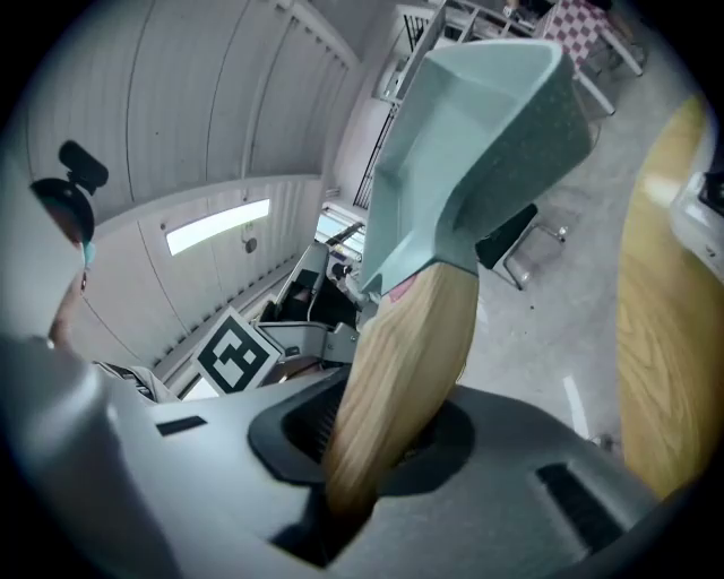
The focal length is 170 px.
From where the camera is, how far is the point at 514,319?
3.262 ft

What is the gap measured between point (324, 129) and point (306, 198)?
1270 millimetres

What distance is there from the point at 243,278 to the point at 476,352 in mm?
3253

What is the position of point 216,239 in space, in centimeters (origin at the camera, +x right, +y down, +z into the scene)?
(-177.8, -56.0, 165.1)

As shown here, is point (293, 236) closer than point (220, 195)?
No

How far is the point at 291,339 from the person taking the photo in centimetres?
13.2

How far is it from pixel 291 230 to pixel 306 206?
547mm

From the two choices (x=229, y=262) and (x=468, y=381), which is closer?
(x=468, y=381)

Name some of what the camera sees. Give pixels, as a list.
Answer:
- handle (402, 363)
- worktop (668, 329)
- pan (475, 126)

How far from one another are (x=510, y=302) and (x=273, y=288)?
3.501m

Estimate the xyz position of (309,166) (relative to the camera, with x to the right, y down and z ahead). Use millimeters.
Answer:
(-931, -2028, 2503)

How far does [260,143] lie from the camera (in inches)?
57.38

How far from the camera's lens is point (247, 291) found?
2.664 meters

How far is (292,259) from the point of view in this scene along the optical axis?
12.183 feet

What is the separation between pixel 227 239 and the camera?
5.982 ft

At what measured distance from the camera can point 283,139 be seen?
1708mm

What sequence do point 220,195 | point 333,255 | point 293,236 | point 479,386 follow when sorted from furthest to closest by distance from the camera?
point 333,255, point 293,236, point 220,195, point 479,386

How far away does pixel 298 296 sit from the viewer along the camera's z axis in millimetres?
164
